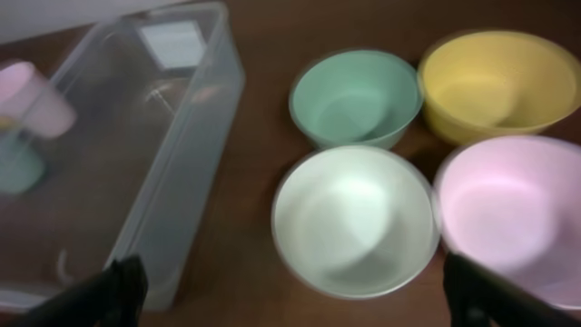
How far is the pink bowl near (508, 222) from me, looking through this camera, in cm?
23.1 centimeters from the camera.
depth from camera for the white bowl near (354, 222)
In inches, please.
Close to 10.3 inches.
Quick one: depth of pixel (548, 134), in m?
I'd estimate 0.263 meters.
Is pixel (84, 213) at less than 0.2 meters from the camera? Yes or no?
no
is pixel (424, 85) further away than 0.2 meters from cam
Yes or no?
yes
